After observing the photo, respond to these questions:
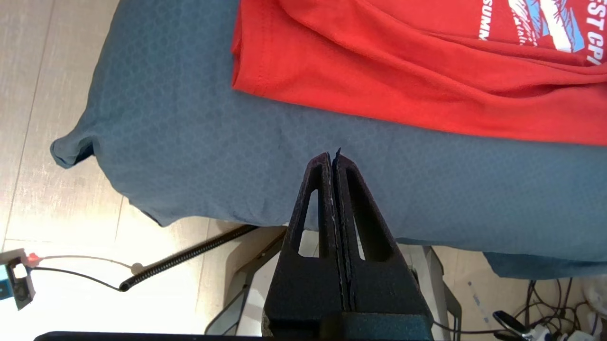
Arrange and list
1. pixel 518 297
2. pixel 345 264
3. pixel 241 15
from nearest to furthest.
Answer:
pixel 345 264, pixel 241 15, pixel 518 297

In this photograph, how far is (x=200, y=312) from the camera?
78.1 centimetres

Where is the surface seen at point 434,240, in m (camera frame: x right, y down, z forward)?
(0.156, 0.078, 0.361)

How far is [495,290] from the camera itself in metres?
1.078

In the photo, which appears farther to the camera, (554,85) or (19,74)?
(19,74)

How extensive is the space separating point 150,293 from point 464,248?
2.304ft

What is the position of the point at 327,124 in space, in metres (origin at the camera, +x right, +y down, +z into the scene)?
(0.020, -0.039, 0.242)

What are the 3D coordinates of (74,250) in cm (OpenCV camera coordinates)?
(-51.8, 17.3, 69.5)

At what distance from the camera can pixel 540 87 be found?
295 millimetres

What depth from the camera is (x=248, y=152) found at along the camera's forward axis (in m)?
0.238

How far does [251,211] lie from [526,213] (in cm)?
29.6

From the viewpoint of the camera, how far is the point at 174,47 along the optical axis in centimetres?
21.3

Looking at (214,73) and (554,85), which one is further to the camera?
(554,85)

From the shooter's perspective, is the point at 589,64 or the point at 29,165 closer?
the point at 589,64

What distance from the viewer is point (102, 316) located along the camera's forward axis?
0.714m

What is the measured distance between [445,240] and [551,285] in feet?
3.812

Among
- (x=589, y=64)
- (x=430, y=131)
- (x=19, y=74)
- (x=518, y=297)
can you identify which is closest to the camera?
(x=430, y=131)

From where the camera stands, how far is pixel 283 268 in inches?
3.13

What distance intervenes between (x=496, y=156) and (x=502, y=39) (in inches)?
4.30

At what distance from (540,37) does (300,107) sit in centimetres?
26.0

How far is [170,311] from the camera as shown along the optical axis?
75.9cm

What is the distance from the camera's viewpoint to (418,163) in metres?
0.276

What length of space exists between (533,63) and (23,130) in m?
0.913
